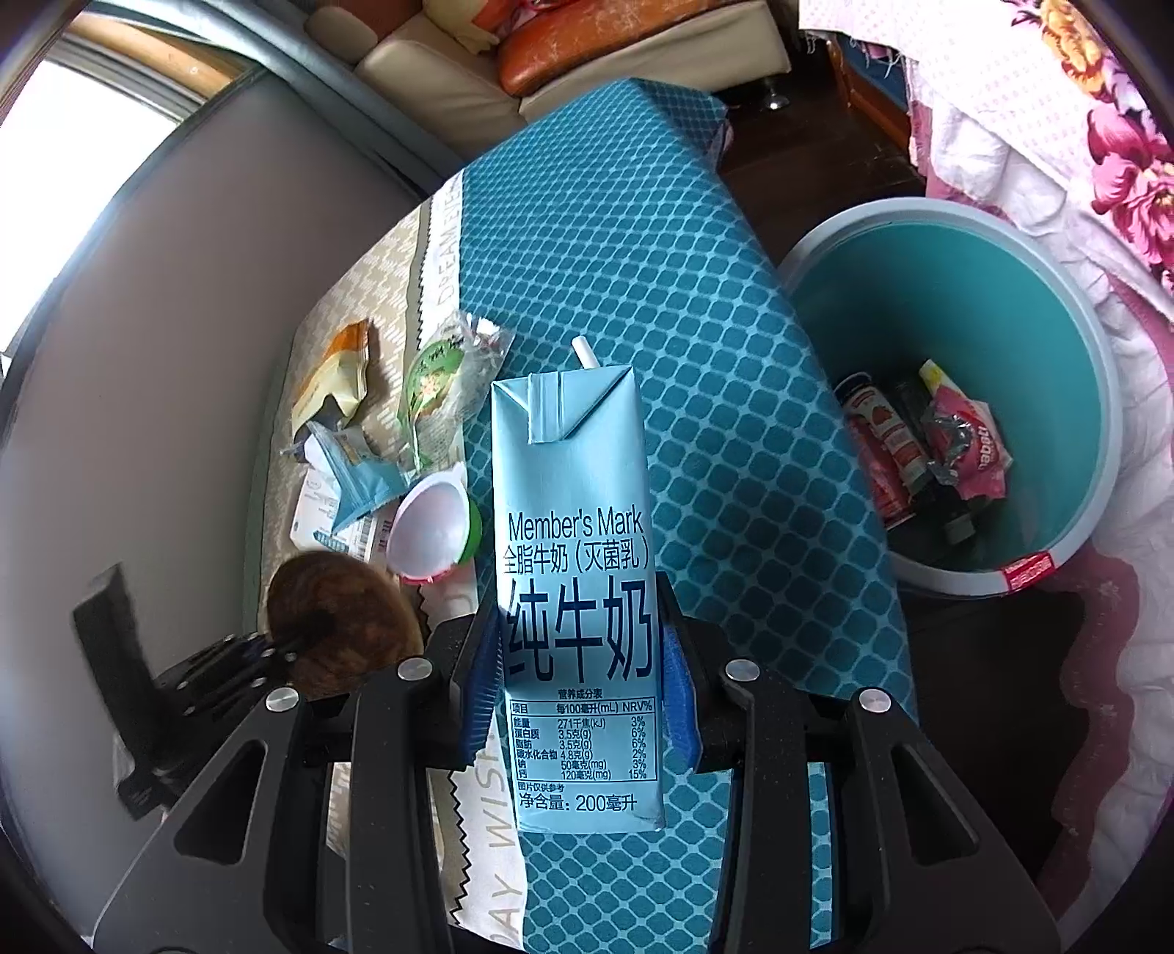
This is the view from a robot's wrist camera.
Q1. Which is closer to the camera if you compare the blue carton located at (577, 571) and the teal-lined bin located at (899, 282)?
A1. The blue carton.

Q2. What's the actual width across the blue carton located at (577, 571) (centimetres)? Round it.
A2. 4 cm.

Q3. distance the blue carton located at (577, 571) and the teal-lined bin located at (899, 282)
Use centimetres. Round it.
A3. 31 cm.

